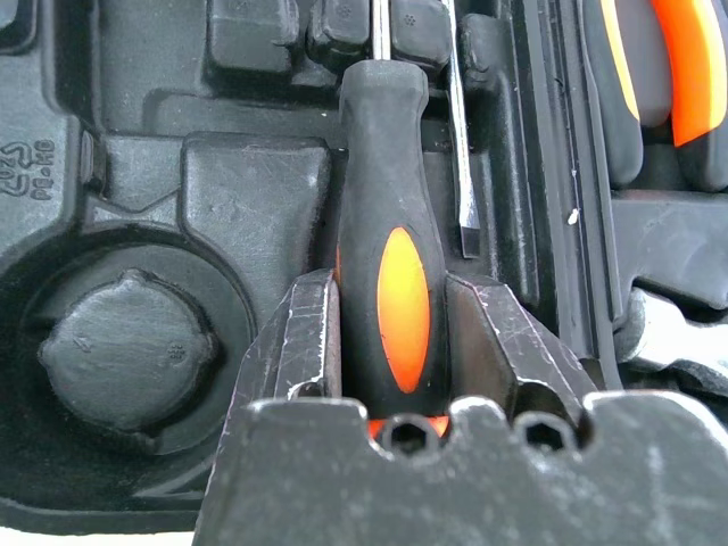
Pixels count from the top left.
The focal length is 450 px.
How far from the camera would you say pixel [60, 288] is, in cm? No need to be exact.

9 centimeters

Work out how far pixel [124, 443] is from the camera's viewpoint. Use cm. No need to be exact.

9 centimeters

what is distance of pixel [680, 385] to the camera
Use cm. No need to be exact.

13 centimeters

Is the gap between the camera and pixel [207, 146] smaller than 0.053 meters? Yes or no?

No

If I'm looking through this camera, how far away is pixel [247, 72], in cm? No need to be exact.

11 centimeters

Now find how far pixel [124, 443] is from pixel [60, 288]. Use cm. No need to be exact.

4 centimeters

